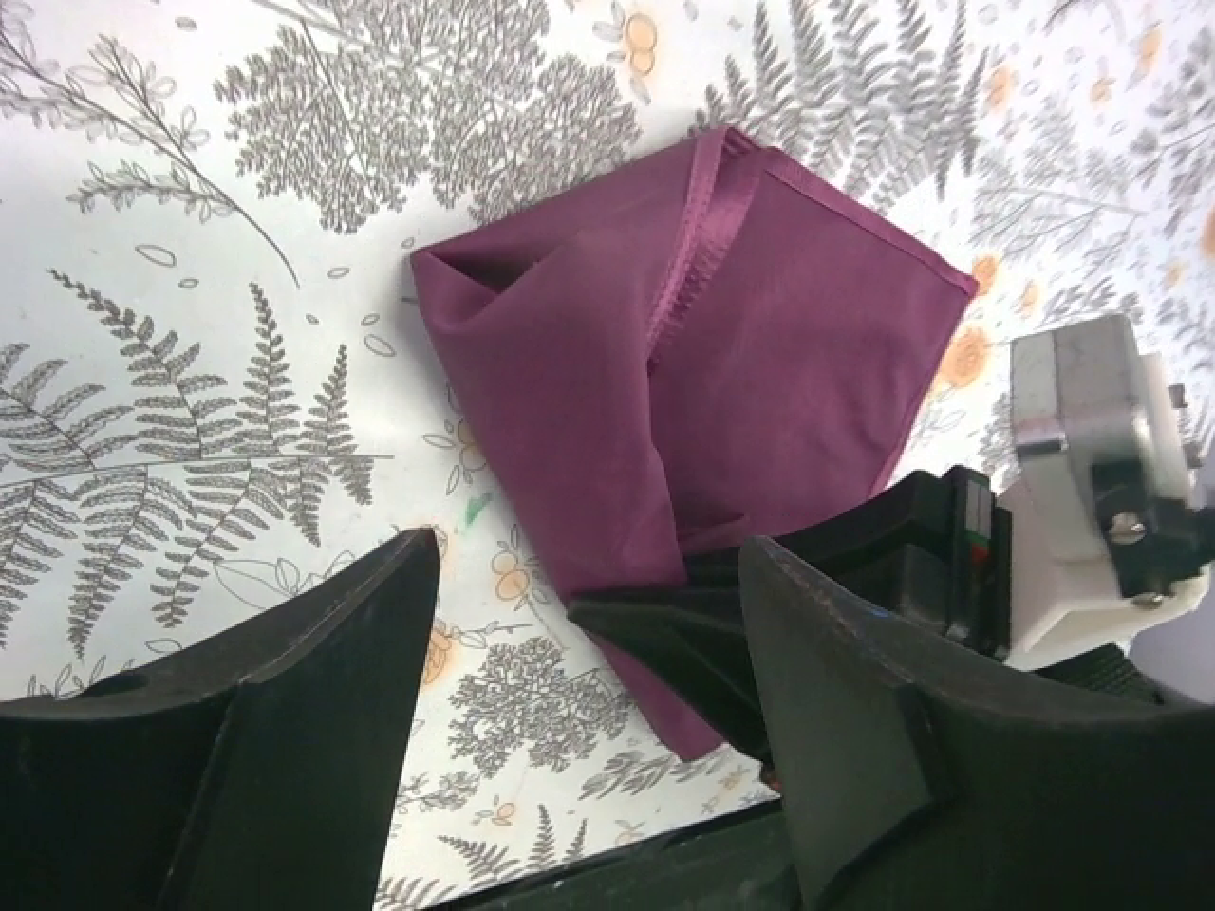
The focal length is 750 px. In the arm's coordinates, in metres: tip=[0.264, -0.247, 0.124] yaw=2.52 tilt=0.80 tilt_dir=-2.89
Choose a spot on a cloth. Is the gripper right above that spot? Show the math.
Cloth: at (714, 336)
Going straight down, the gripper lands at: (410, 439)
Gap right in the picture: about 0.116 m
Gap up in the picture: about 0.024 m
Picture right, in the arm's axes = (cos(yaw), sin(yaw)) = (cos(2.52), sin(2.52)) = (-0.813, 0.582)
Picture up, in the arm's axes = (-sin(yaw), cos(yaw)) = (-0.582, -0.813)
Move = gap right * picture right + gap up * picture up = 0.116 * (-0.813, 0.582) + 0.024 * (-0.582, -0.813) = (-0.108, 0.048) m
Target = tip + move = (0.264, -0.247) + (-0.108, 0.048) = (0.156, -0.199) m
Distance to move = sqrt((-0.108)^2 + 0.048^2) = 0.118 m
Lined up (within 0.02 m)? 0.118 >= 0.02, so no
